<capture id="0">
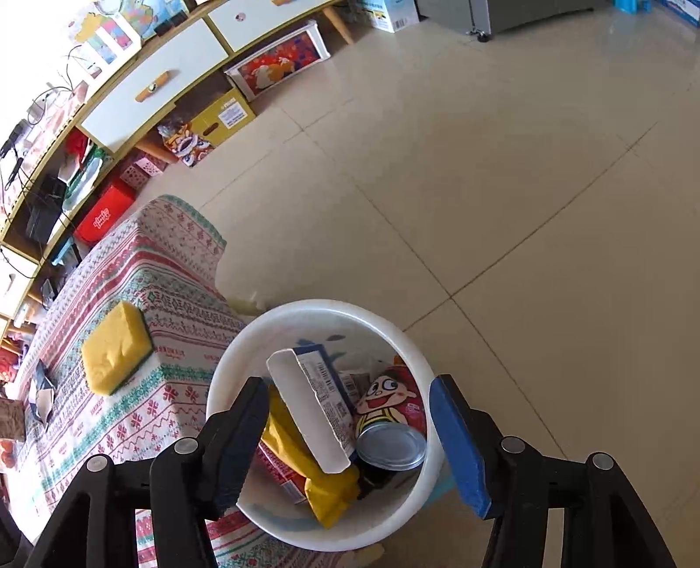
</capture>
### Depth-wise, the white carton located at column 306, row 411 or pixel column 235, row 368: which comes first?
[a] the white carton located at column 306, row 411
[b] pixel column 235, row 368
a

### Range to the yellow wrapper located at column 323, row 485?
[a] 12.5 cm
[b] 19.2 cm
b

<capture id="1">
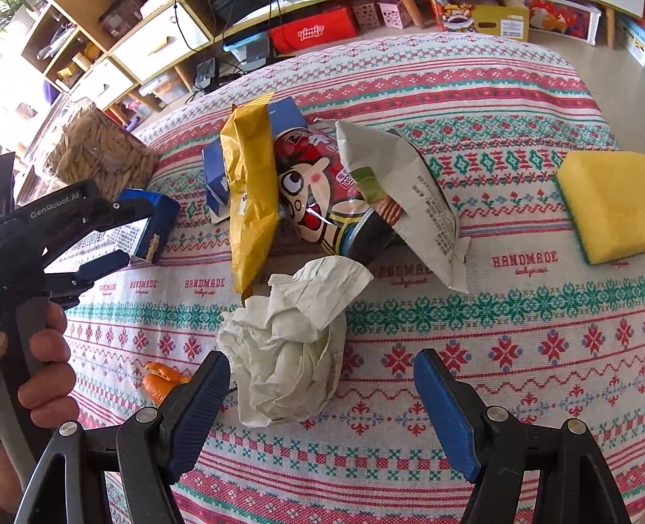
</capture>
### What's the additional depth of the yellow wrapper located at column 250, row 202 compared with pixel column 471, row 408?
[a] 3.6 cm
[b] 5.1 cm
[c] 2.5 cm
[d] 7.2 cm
d

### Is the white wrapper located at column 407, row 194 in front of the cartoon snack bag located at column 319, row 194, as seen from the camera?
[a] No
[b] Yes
b

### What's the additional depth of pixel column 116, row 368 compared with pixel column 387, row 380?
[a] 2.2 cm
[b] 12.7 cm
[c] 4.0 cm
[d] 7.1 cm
d

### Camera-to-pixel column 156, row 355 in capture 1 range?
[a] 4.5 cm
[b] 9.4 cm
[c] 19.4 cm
c

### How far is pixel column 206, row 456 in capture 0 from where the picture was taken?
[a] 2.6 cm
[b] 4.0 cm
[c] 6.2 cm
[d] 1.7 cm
c

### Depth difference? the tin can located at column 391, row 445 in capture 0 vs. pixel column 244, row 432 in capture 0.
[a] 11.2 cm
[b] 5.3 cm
a

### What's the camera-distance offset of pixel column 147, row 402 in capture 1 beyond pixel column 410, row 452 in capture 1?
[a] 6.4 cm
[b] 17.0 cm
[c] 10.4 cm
a

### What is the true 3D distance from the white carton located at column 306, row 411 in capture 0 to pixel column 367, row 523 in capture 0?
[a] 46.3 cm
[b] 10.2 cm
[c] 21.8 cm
b

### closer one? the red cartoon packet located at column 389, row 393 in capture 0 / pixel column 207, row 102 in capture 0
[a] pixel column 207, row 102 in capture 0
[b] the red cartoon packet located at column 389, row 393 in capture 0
b

